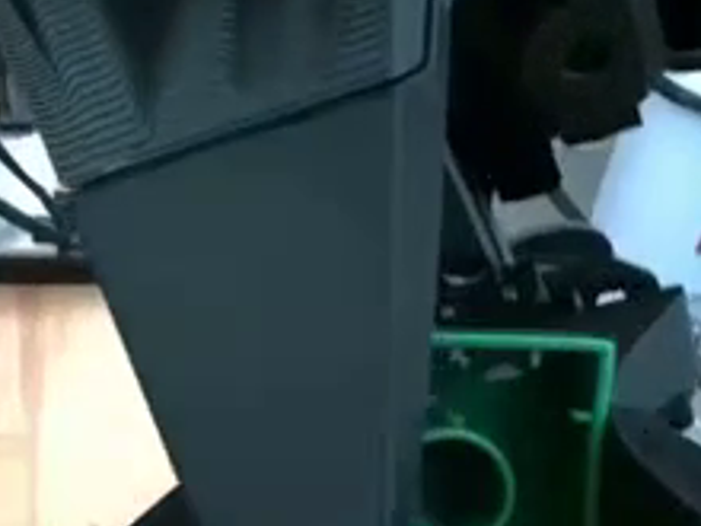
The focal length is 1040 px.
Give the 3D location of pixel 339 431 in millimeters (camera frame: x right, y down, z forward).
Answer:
(-1, 11, 67)

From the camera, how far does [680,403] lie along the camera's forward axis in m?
0.154

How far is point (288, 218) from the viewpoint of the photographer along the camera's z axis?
7.2 centimetres

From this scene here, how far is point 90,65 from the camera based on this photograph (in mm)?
82

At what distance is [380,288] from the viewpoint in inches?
2.69

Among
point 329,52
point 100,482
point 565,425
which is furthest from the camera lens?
point 100,482

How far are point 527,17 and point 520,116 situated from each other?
14 mm

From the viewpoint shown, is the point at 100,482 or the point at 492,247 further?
the point at 100,482

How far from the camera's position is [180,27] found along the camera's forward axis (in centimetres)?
8.6

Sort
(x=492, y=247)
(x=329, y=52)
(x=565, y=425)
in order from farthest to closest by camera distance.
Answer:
(x=492, y=247) > (x=565, y=425) > (x=329, y=52)

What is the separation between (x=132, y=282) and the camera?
0.244 feet

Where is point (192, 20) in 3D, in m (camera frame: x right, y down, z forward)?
(-0.013, -0.020, 0.086)

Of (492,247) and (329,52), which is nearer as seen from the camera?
(329,52)

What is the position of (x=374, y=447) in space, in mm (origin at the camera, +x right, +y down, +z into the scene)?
(2, 12, 66)

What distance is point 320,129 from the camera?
7.3 centimetres

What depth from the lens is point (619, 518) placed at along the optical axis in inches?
3.59

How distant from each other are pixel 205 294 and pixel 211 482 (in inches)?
0.51

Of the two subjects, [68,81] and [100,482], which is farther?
[100,482]

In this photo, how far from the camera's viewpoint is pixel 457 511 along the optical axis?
0.098 m

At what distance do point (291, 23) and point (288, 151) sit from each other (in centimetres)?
1.3

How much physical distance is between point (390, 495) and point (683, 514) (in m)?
0.027

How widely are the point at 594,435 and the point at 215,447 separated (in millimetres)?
44

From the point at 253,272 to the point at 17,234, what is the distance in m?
0.545
